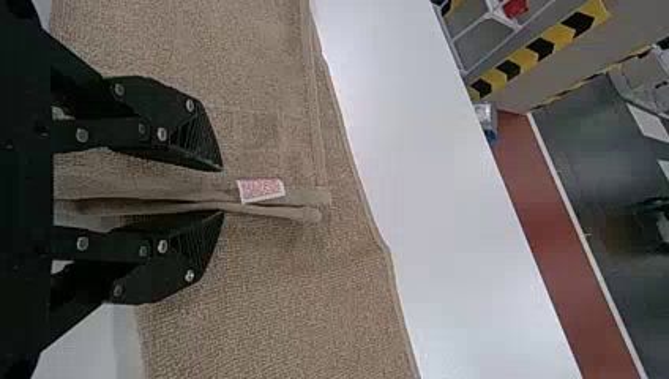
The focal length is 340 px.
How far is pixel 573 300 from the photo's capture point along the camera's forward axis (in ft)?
7.214

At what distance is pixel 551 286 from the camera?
2123mm

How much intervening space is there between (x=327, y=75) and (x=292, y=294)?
0.663 ft

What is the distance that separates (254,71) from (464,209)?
0.255m

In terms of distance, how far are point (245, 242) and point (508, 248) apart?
302mm

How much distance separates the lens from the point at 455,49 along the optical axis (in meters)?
2.222

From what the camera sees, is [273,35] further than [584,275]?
No

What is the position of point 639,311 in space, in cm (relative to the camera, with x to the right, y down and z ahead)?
(237.2, 97.9, 268.8)

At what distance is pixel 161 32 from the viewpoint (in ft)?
0.829

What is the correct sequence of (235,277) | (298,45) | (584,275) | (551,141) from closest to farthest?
1. (235,277)
2. (298,45)
3. (584,275)
4. (551,141)

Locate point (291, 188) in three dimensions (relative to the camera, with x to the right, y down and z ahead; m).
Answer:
(-0.037, 0.001, 0.264)

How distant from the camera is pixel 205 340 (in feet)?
0.659

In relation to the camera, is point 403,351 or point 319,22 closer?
point 403,351

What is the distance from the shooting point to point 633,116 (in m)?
5.218

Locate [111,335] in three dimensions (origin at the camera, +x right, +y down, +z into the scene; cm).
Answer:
(-12.1, 7.8, 18.0)

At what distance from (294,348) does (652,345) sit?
352.5 cm

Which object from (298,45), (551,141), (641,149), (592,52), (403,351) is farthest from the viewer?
(641,149)

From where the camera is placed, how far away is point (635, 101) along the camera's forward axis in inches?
218.33

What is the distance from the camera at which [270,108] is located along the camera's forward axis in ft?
0.923

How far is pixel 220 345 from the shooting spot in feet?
0.670

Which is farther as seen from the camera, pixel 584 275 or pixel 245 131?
pixel 584 275

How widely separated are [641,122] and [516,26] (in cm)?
524.1

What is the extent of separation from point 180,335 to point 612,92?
6.558 meters
